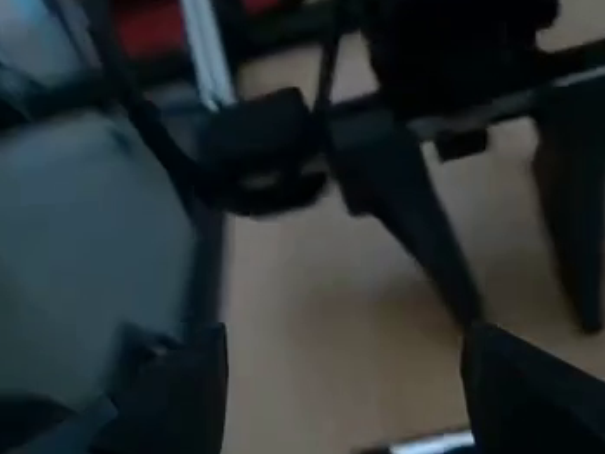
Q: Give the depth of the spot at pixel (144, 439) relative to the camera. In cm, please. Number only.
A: 6.3
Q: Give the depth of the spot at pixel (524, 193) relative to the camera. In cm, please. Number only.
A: 25.0
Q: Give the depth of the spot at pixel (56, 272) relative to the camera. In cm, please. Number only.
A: 29.9
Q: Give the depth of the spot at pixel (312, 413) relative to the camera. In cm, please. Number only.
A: 18.4
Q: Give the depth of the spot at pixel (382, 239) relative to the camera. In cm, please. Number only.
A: 24.9
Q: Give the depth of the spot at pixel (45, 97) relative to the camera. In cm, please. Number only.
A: 52.7
